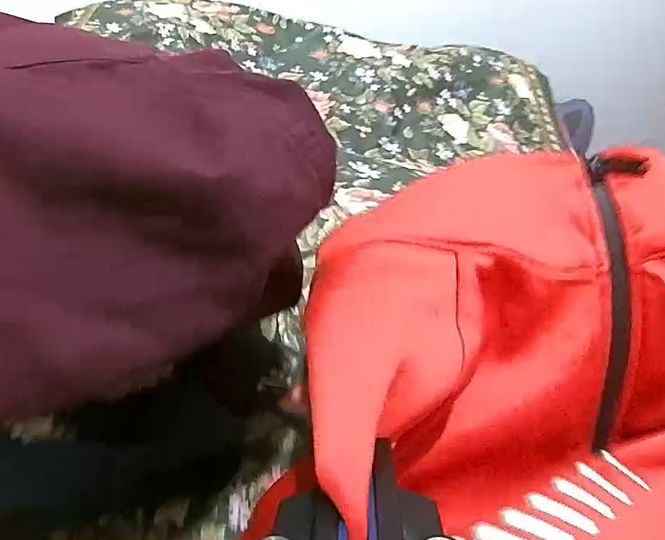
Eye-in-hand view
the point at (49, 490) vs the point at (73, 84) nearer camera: The point at (73, 84).
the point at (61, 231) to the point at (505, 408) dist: 0.156 m.
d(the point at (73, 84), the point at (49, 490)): 0.145 m.
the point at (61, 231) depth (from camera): 0.103 m.
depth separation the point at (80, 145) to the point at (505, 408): 0.064 m.
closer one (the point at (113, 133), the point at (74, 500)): The point at (113, 133).
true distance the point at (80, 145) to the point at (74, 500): 0.137 m.
